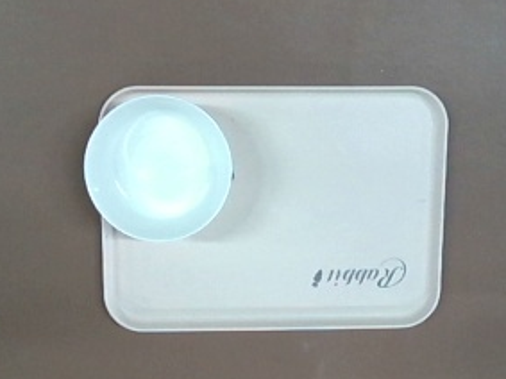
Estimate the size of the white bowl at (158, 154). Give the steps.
Real span ≈ 12.0 cm
Opposite edges: (84, 168), (231, 168)
Span in the image = 231 - 84 = 147 px
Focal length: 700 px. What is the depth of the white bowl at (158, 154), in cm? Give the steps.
Distance from the camera = focal length · real span / span in the image = 700 · 12.0 / 147 = 57.1 cm
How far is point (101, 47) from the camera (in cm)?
59.6
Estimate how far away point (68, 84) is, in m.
0.60
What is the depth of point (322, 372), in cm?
65.1
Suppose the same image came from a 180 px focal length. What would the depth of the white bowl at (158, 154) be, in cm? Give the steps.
Distance from the camera = focal length · real span / span in the image = 180 · 12.0 / 147 = 14.7 cm
